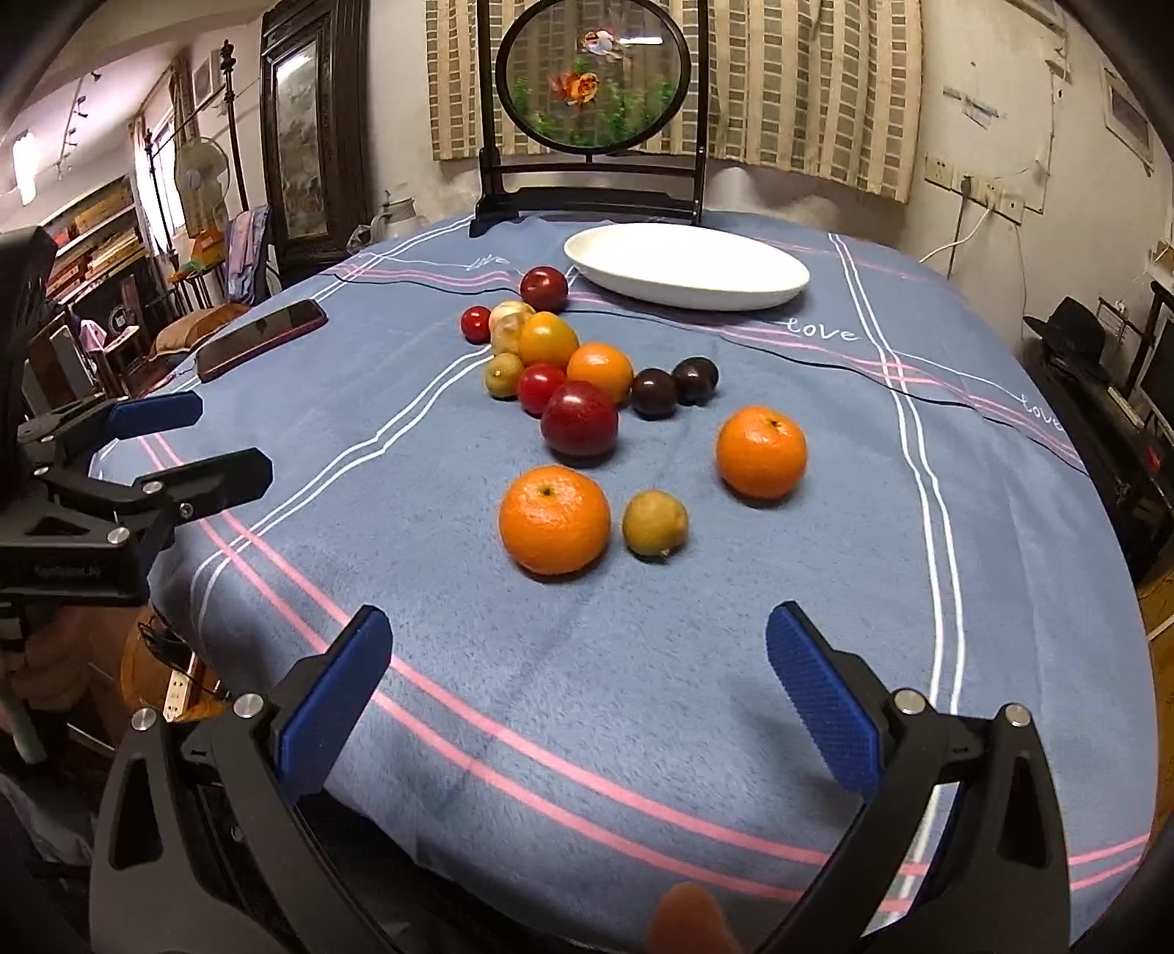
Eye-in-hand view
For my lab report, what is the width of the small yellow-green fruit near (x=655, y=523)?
2.8 centimeters.
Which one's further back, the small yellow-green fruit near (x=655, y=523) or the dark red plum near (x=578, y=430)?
The dark red plum.
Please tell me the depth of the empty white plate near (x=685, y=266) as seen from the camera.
45.8 centimeters.
